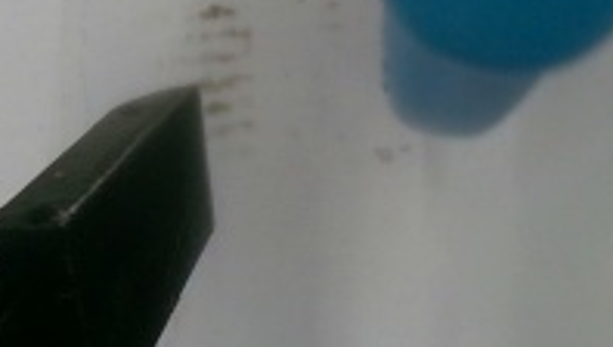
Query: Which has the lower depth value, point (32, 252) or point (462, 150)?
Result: point (32, 252)
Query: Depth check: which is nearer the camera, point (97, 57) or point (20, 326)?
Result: point (20, 326)
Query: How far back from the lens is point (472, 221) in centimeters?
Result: 30.5cm
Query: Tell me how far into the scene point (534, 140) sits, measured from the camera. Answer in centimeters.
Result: 30.3cm
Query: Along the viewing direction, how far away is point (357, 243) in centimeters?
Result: 31.0cm
